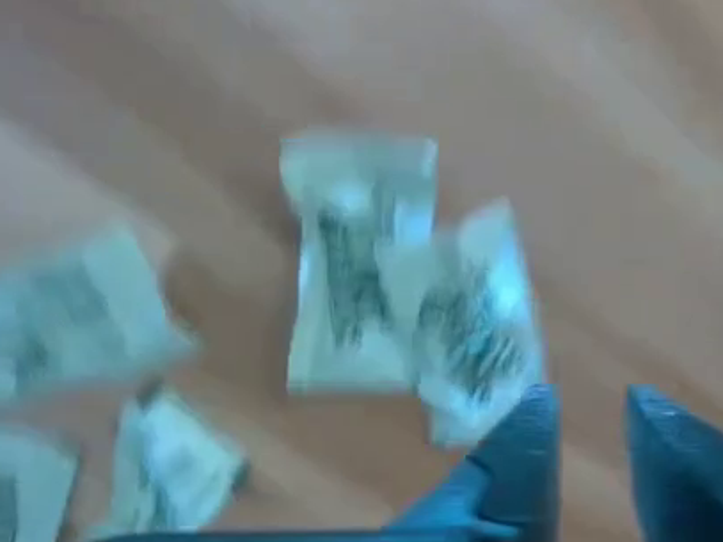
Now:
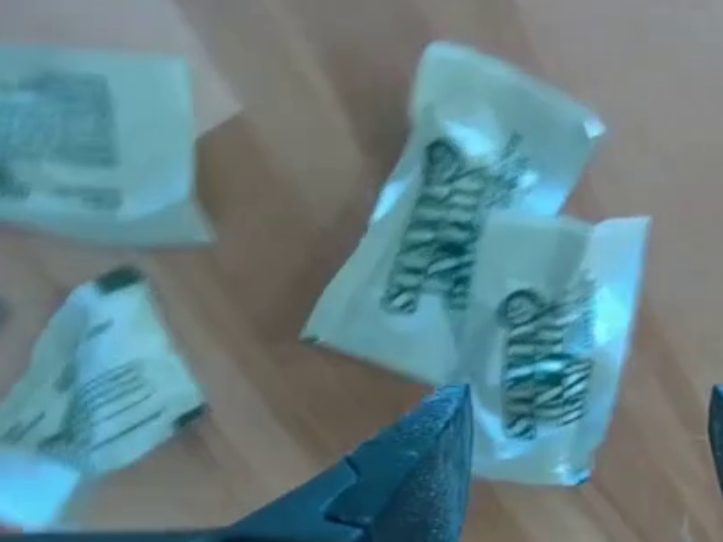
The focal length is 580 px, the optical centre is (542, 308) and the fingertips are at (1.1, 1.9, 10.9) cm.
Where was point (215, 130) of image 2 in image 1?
[167, 265]
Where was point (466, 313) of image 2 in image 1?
[397, 329]
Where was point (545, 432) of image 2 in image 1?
[498, 390]
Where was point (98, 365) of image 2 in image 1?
[160, 460]
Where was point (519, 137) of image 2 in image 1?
[382, 180]
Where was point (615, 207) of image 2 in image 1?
[472, 201]
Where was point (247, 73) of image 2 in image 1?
[169, 211]
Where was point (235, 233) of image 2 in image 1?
[212, 334]
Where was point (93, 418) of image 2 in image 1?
[172, 498]
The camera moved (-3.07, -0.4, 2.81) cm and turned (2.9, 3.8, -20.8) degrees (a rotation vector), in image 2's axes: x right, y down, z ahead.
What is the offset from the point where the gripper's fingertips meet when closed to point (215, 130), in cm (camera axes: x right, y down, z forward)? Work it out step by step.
Match in image 1: (167, 265)
Lens distortion: small
Corrected for the turn = (167, 265) rotated by (-2.9, -3.8, 20.8) degrees = (151, 151)
Disparity in x = 151 − 215 = -64 px
Pixels from centre = 151 − 542 = -391 px
Depth = (focal length × move right − pixels from centre × move ahead) ÷ disparity = (580 × (-3.07) − (-391) × 2.81) ÷ (-64) = (-1780.6 − (-1098.71)) ÷ (-64) = -681.89 ÷ (-64) = 10.7 cm
Right of the camera = (x − centre x) × depth ÷ focal length = (215 − 542) × 10.7 ÷ 580 = -6.0 cm
Down from the camera = (y − centre y) × depth ÷ focal length = (130 − 308) × 10.7 ÷ 580 = -3.3 cm
Offset = (right, down, depth) − fingertips = (-6.0, -3.3, 10.7) − (1.1, 1.9, 10.9) = (-7.1, -5.2, -0.2) cm
Between the fingers? no
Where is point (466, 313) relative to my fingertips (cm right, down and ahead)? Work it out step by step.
Match in image 1: (397, 329)
Lens distortion: small
Corrected for the turn = (397, 329) rotated by (-2.9, -3.8, 20.8) degrees = (353, 298)
Disparity in x = 353 − 466 = -113 px
Pixels from centre = 353 − 542 = -189 px
Depth = (focal length × move right − pixels from centre × move ahead) ÷ disparity = (580 × (-3.07) − (-189) × 2.81) ÷ (-113) = (-1780.6 − (-531.09)) ÷ (-113) = -1249.51 ÷ (-113) = 11.1 cm
Right of the camera = (x − centre x) × depth ÷ focal length = (466 − 542) × 11.1 ÷ 580 = -1.5 cm
Down from the camera = (y − centre y) × depth ÷ focal length = (313 − 308) × 11.1 ÷ 580 = 0.1 cm
Offset = (right, down, depth) − fingertips = (-1.5, 0.1, 11.1) − (1.1, 1.9, 10.9) = (-2.6, -1.8, 0.2) cm
Between the fingers? maybe
